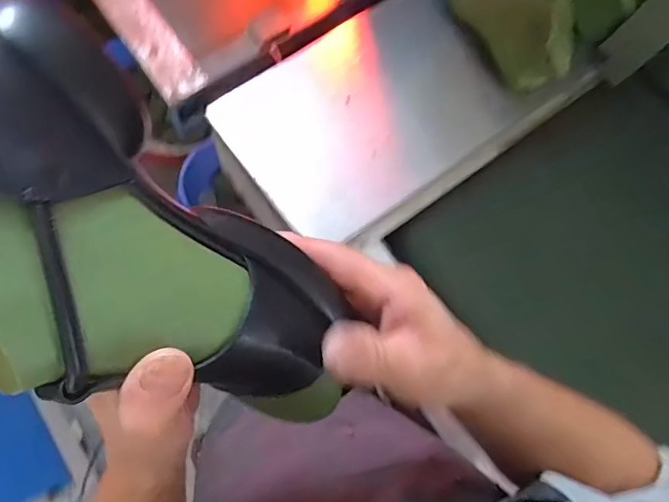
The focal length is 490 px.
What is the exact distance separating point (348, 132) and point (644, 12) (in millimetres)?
424

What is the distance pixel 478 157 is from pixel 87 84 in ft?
2.081

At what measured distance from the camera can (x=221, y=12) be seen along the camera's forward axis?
0.935m

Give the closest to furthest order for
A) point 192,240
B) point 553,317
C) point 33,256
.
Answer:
point 33,256 < point 192,240 < point 553,317

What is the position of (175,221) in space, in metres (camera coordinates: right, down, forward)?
(-0.071, -0.013, 0.209)

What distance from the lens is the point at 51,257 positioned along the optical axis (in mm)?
152

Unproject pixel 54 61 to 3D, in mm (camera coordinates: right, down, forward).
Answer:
(-106, -71, 172)

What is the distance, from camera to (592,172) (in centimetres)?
81.2

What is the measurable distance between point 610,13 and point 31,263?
0.774 meters

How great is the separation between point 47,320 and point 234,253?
88 millimetres

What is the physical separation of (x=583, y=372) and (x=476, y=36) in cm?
63.2

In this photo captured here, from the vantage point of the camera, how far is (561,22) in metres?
0.622

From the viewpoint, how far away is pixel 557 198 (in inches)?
33.70

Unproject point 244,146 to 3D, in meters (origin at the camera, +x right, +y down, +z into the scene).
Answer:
(-0.125, -0.143, 0.652)

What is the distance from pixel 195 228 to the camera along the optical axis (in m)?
0.214

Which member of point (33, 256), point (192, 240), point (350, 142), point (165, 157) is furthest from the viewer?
point (165, 157)

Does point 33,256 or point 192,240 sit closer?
point 33,256

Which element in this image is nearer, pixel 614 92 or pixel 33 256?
pixel 33 256

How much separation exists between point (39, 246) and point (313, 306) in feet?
0.420

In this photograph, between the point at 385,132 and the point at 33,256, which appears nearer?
the point at 33,256

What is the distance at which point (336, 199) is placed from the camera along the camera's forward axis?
2.146 ft

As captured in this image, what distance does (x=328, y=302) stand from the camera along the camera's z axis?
0.251 meters

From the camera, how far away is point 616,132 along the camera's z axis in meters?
0.779
